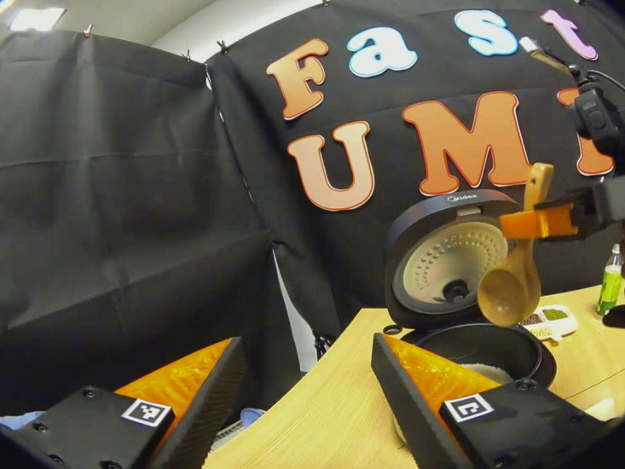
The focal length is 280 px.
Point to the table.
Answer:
(334, 434)

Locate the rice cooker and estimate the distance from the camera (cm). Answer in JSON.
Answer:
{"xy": [466, 339], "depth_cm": 40.6}

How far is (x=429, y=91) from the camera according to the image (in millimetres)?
665

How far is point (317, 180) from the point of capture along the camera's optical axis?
0.969 metres

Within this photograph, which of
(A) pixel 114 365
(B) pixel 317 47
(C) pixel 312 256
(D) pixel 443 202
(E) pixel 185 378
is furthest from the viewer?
(C) pixel 312 256

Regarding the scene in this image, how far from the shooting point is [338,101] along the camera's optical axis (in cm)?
82.5

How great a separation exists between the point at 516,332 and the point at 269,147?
106.1 cm

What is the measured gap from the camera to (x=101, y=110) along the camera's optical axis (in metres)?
0.532

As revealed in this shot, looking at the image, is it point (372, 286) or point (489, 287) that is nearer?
point (489, 287)

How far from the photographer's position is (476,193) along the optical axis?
0.981ft

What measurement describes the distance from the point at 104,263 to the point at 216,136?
0.749 m

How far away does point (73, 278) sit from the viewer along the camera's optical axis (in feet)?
1.420

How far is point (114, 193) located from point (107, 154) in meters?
0.129

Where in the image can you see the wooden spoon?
[512, 288]

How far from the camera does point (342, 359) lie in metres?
0.613

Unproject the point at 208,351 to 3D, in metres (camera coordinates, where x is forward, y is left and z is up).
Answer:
(0.123, 0.053, -0.070)

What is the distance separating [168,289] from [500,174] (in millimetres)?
1007

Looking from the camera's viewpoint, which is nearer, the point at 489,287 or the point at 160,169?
the point at 489,287

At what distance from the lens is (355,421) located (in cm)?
37.8

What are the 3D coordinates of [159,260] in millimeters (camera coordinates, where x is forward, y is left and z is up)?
(671, 425, -87)
